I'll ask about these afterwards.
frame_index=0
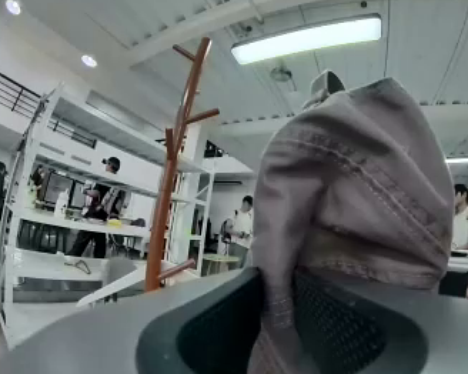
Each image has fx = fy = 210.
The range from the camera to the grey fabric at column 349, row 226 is 0.10 m.
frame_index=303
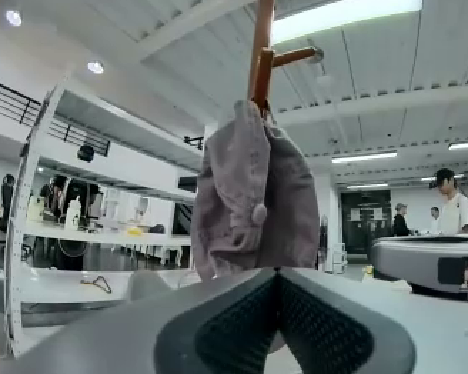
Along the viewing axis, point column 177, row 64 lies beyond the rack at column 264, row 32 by 2.03 m.
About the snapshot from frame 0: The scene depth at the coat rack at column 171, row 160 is 0.53 m.
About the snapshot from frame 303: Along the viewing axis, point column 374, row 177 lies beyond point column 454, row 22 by 3.21 m.
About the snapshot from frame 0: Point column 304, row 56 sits 1.90 m from the camera.
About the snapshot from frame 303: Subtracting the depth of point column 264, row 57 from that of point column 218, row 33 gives 1.60 m.
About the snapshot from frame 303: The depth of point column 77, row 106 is 1.34 m.
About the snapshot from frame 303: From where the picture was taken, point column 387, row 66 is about 1.77 m away.
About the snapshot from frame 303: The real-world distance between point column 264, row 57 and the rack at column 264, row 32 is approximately 0.16 m.
